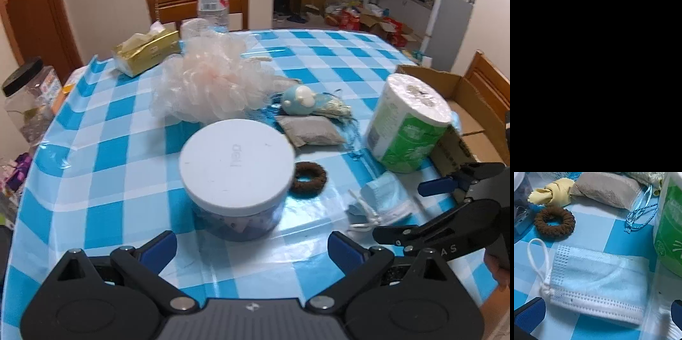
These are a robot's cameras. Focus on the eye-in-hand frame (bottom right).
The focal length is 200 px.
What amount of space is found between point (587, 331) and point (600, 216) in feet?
0.430

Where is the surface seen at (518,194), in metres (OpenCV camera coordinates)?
(-0.085, -0.066, 0.191)

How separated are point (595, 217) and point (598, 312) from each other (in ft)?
0.397

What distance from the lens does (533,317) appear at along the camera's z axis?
115mm

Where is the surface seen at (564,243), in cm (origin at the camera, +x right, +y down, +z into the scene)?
(-3.7, -1.4, 21.3)

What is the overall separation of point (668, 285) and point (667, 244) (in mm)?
42

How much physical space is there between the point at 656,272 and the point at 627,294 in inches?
1.91

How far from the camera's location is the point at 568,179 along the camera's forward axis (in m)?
0.247

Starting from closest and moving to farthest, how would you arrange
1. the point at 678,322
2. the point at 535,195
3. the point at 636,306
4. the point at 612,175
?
the point at 678,322
the point at 636,306
the point at 535,195
the point at 612,175

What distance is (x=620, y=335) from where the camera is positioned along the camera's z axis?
157mm

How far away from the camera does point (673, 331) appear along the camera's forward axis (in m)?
0.152

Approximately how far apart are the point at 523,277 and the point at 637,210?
5.77 inches

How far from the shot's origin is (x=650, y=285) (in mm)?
177

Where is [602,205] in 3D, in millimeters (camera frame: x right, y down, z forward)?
(5, -62, 236)

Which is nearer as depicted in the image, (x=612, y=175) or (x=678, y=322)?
(x=678, y=322)

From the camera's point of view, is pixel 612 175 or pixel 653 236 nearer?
pixel 653 236

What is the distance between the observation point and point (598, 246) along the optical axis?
8.09 inches

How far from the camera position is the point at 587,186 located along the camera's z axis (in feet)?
0.746

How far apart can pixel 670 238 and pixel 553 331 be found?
0.130m

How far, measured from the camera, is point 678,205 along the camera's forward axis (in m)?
0.121

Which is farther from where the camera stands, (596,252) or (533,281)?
(533,281)

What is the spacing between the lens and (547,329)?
166mm

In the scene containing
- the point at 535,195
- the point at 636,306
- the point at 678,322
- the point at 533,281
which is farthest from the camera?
the point at 535,195
